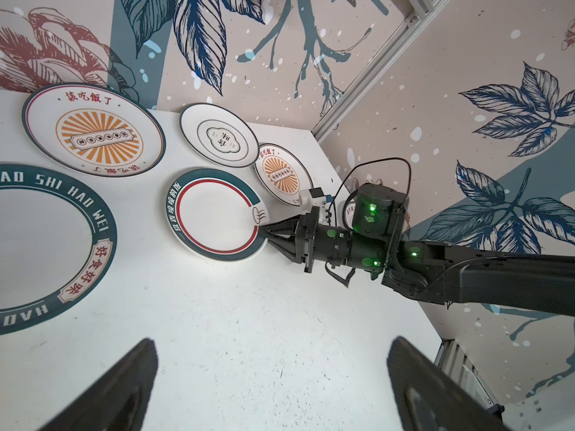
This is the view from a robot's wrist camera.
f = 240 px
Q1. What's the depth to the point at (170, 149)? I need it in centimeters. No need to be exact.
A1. 43 centimeters

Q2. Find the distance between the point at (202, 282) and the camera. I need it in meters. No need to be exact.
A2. 0.35 meters

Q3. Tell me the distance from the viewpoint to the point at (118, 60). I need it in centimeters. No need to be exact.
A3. 38 centimeters

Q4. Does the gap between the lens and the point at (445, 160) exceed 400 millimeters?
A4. yes

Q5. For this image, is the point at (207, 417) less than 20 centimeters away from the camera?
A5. no

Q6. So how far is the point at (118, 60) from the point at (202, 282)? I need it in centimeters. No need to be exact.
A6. 37 centimeters

